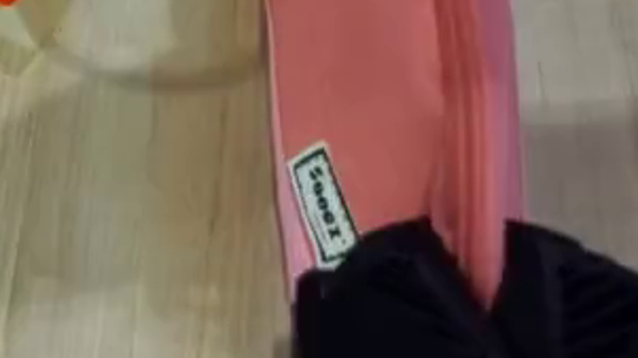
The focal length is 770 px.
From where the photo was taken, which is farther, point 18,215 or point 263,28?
point 263,28

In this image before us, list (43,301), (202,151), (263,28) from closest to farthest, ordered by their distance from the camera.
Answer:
1. (43,301)
2. (202,151)
3. (263,28)

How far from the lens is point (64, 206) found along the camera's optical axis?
0.938 ft

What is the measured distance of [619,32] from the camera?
31.3cm

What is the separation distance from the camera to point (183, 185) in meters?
0.289

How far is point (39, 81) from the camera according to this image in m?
0.308

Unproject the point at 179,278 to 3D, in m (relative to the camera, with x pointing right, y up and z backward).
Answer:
(-0.050, -0.036, -0.275)

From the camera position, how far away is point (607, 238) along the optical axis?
27.9 centimetres

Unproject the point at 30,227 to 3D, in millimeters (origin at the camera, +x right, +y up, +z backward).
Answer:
(-108, -18, -283)

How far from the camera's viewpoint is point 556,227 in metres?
0.281

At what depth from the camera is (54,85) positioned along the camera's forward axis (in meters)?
0.307

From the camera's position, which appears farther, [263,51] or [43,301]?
[263,51]

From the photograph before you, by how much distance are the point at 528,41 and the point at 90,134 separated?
0.177 meters

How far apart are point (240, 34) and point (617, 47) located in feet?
0.491

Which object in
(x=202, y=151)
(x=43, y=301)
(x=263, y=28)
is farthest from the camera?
(x=263, y=28)

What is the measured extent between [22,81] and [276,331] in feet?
0.481

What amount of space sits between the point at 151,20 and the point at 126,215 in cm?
8.7

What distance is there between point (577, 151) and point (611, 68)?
39 mm

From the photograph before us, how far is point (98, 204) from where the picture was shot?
0.286 m

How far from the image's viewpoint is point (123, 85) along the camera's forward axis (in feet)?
1.006

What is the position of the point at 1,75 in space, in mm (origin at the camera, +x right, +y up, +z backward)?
(-130, 43, -309)

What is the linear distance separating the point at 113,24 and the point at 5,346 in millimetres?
137

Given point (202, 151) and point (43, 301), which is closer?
point (43, 301)
